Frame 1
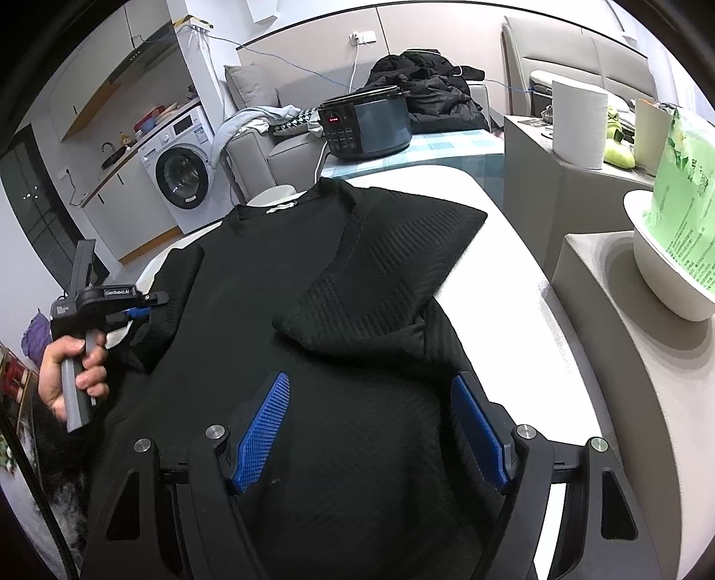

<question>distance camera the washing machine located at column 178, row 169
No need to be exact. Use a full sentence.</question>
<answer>Along the camera's viewing axis, the washing machine located at column 178, row 169 is 148 centimetres out.</answer>
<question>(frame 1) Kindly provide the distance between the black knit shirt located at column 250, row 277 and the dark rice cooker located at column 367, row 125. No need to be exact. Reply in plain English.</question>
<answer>Straight-line distance, the black knit shirt located at column 250, row 277 to the dark rice cooker located at column 367, row 125: 61 centimetres.</answer>
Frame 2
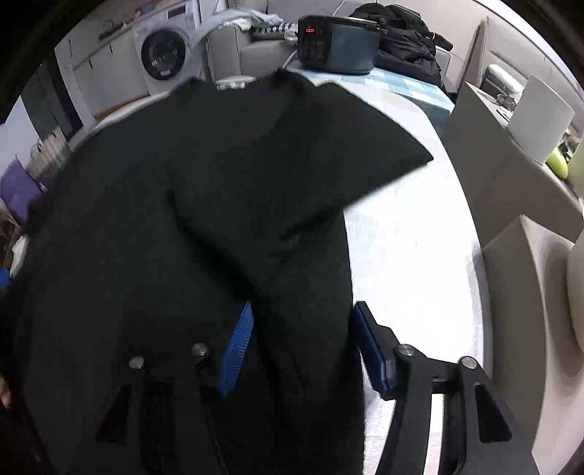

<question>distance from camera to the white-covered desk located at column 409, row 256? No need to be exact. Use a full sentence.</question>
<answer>Judging by eye, the white-covered desk located at column 409, row 256 is 14 centimetres from the camera.</answer>
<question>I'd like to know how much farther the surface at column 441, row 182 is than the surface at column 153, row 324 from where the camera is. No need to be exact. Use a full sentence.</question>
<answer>From the viewpoint, the surface at column 441, row 182 is farther than the surface at column 153, row 324 by approximately 6 centimetres.</answer>
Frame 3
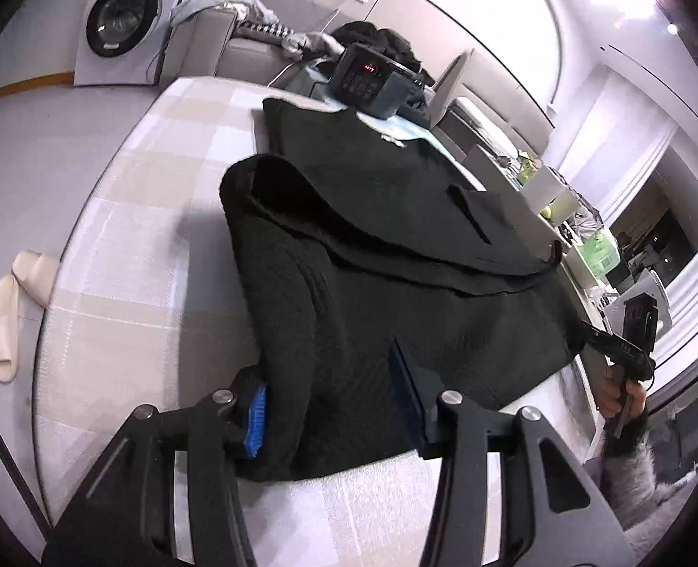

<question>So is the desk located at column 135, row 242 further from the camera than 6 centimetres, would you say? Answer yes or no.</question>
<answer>Yes.</answer>
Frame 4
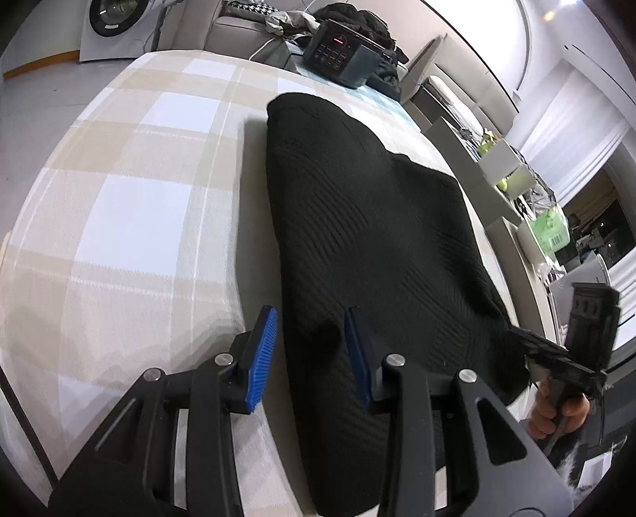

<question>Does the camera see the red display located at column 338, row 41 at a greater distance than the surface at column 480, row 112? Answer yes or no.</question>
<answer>No.</answer>
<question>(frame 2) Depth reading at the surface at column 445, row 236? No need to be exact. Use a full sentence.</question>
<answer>The surface at column 445, row 236 appears at a camera distance of 15 centimetres.</answer>
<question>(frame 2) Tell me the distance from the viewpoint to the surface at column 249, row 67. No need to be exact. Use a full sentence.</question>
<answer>The surface at column 249, row 67 appears at a camera distance of 99 centimetres.</answer>
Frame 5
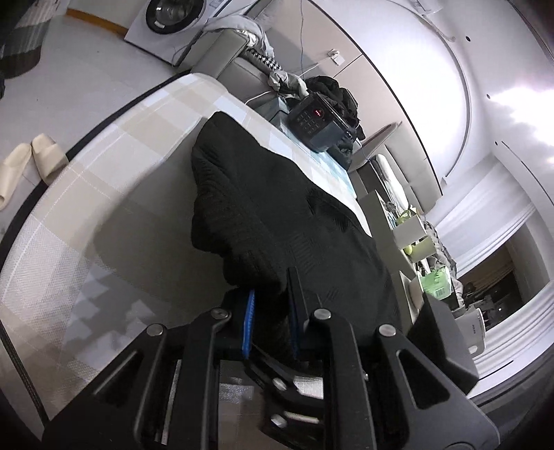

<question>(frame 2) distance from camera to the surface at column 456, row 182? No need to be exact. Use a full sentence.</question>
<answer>From where the picture was taken, the surface at column 456, row 182 is about 18 centimetres away.</answer>
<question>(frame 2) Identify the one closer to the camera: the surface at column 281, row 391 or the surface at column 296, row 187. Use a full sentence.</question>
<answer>Looking at the surface at column 281, row 391 and the surface at column 296, row 187, the camera sits closer to the surface at column 281, row 391.</answer>
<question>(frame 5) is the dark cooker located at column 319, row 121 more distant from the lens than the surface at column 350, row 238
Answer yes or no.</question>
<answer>Yes.</answer>
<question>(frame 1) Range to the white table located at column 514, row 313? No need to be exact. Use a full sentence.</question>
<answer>The white table located at column 514, row 313 lies at roughly 20 centimetres from the camera.</answer>
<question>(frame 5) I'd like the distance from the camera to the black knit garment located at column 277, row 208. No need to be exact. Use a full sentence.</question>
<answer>The black knit garment located at column 277, row 208 has a depth from the camera of 34 centimetres.</answer>
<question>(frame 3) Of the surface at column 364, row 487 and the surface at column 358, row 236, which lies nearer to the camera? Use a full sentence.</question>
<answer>Looking at the surface at column 364, row 487 and the surface at column 358, row 236, the camera sits closer to the surface at column 364, row 487.</answer>
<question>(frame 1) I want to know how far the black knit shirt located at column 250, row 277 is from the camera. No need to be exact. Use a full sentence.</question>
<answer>The distance between the camera and the black knit shirt located at column 250, row 277 comes out to 30 centimetres.</answer>
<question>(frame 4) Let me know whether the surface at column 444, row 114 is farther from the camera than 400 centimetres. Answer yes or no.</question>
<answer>No.</answer>
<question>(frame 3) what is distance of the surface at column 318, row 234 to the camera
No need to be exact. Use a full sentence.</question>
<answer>From the lens, the surface at column 318, row 234 is about 18 centimetres away.</answer>
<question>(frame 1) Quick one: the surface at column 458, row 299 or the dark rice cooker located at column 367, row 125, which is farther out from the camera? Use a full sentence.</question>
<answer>Of the dark rice cooker located at column 367, row 125 and the surface at column 458, row 299, the one farther from the camera is the dark rice cooker located at column 367, row 125.</answer>
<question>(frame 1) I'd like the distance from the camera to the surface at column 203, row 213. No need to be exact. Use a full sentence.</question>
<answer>The surface at column 203, row 213 has a depth from the camera of 172 centimetres.</answer>
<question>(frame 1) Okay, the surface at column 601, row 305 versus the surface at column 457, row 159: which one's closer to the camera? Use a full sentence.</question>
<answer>Comparing how far the surface at column 601, row 305 and the surface at column 457, row 159 are from the camera, the nearer is the surface at column 601, row 305.</answer>
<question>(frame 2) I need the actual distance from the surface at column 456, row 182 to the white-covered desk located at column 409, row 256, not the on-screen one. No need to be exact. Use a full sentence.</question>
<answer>The 3D distance between the surface at column 456, row 182 and the white-covered desk located at column 409, row 256 comes to 12 centimetres.</answer>
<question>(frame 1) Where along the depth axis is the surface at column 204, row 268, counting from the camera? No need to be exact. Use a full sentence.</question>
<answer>The depth at the surface at column 204, row 268 is 34 centimetres.</answer>
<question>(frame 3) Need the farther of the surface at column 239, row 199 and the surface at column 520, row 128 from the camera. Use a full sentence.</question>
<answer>As for the surface at column 239, row 199 and the surface at column 520, row 128, the farther away is the surface at column 520, row 128.</answer>
